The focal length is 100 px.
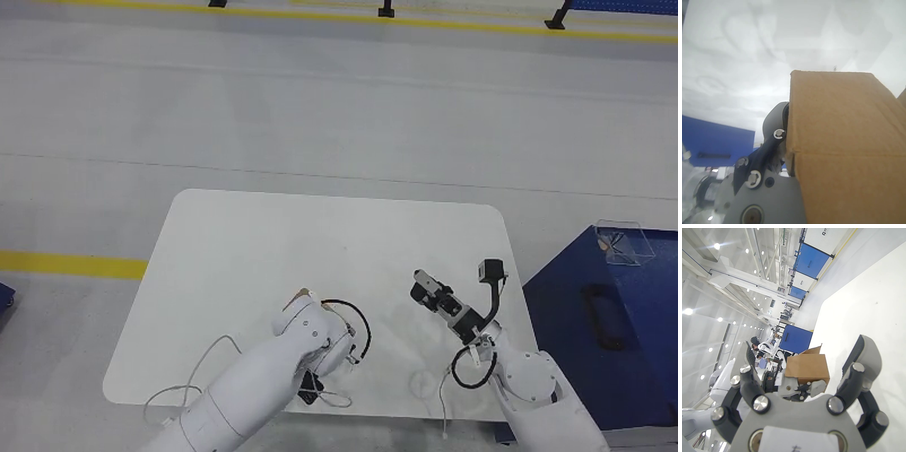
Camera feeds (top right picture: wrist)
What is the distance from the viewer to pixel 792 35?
0.450ft

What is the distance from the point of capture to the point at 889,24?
0.120 meters

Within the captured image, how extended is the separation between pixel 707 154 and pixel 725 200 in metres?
0.367

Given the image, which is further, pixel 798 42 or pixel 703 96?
pixel 703 96

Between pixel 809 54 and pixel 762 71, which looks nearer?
pixel 809 54

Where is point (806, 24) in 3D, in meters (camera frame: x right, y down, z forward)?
(0.017, -0.111, 0.124)

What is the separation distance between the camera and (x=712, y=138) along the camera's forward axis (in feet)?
1.476

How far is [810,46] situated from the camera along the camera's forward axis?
15.1 centimetres

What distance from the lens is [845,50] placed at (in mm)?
158

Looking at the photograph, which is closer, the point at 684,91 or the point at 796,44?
the point at 796,44

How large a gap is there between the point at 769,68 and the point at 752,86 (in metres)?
0.073

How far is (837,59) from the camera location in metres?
0.173

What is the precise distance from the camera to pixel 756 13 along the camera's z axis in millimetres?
112

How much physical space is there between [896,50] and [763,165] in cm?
25.2

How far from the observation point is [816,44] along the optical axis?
0.486ft

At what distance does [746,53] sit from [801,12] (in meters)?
0.099

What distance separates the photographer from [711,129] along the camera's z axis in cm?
44.5

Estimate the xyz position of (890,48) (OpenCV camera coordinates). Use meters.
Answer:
(0.155, -0.103, 0.150)

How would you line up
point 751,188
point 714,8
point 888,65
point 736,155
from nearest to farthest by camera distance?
point 751,188
point 714,8
point 888,65
point 736,155

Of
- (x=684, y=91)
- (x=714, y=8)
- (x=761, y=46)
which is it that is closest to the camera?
(x=714, y=8)

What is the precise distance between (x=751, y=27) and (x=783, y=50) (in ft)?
0.170

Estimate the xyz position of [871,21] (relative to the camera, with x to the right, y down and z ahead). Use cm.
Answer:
(10.0, -11.6, 11.9)

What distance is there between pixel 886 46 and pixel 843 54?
0.067m
